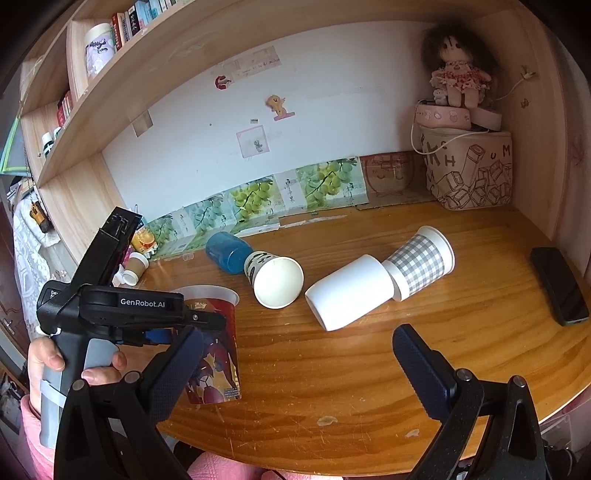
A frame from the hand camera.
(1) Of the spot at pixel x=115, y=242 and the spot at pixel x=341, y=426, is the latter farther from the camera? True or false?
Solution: true
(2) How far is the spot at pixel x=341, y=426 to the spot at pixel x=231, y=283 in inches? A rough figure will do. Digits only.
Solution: 12
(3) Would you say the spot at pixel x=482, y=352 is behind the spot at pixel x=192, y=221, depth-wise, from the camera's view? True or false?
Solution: false
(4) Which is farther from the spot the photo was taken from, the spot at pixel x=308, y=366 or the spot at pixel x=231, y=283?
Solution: spot at pixel x=231, y=283
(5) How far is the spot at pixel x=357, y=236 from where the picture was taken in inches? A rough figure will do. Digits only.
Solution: 16
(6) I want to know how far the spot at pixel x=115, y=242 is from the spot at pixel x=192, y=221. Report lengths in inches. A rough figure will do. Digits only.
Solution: 22
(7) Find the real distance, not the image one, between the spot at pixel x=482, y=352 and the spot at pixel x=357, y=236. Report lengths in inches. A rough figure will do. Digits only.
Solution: 11
